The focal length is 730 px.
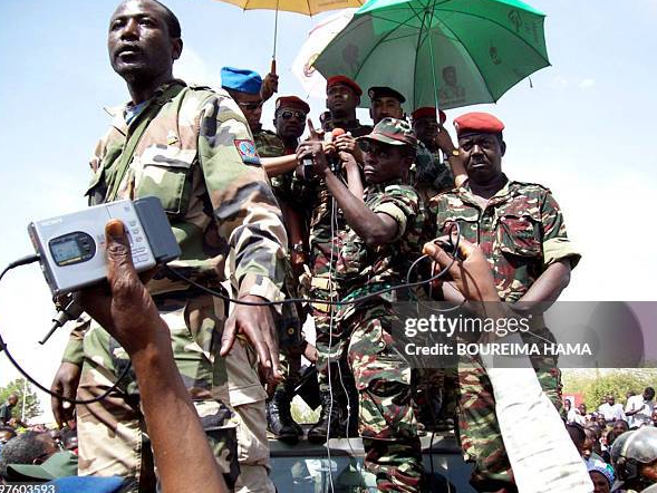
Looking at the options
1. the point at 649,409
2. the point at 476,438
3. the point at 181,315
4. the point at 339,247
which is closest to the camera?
the point at 181,315

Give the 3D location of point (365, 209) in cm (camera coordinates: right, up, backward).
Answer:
(19, 20, -385)

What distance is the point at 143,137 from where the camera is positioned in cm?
253

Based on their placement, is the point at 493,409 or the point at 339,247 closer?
the point at 493,409

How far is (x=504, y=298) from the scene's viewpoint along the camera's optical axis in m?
3.94

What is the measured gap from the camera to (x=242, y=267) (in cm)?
213

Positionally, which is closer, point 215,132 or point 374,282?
point 215,132

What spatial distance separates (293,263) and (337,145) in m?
0.98

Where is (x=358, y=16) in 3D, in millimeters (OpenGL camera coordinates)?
(216, 1651, -5248)

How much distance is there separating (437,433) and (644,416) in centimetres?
1420

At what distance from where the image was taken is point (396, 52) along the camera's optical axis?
5743 mm

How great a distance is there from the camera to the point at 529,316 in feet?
12.5

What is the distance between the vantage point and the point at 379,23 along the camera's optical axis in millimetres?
5646

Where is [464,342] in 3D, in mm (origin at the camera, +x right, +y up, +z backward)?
(738, -524, -3965)

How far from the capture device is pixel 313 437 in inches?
173

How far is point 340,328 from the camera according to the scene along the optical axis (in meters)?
4.10

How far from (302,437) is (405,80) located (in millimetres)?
2885

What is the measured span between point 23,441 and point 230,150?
134 inches

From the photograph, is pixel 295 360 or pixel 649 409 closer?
pixel 295 360

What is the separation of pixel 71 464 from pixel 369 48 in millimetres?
3816

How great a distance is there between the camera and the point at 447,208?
4.34m

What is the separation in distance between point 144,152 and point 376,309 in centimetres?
177

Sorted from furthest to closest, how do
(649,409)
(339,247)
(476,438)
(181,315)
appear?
1. (649,409)
2. (339,247)
3. (476,438)
4. (181,315)
